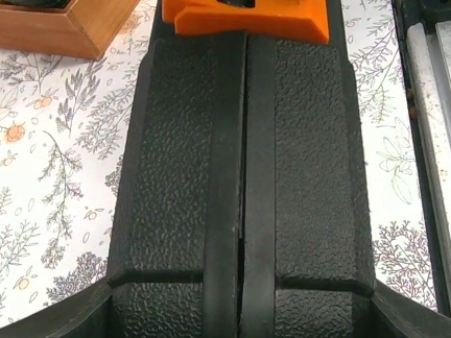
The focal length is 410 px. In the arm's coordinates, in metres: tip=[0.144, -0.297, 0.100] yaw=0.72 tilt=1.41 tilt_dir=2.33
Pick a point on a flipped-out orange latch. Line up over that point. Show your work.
Flipped-out orange latch: pixel (288, 10)
Spot straight below the gripper: (240, 265)
Offset right in the image ≈ 0.029 m
Offset up in the image ≈ 0.053 m
Image right, in the arm's axes = (cos(yaw), sin(yaw)) = (cos(0.72), sin(0.72)) = (0.752, 0.659)
Image up, in the arm's axes = (-sin(yaw), cos(yaw)) = (-0.659, 0.752)
Move = offset right · image right + offset up · image up = 0.029 · (0.752, 0.659) + 0.053 · (-0.659, 0.752) = (-0.013, 0.059) m
Target = tip + move = (0.144, -0.297) + (-0.013, 0.059) = (0.131, -0.238) m
Distance to move = √((-0.013)² + 0.059²) = 0.060 m
Lined up already (within 0.02 m)? 0.060 ≥ 0.02, so no
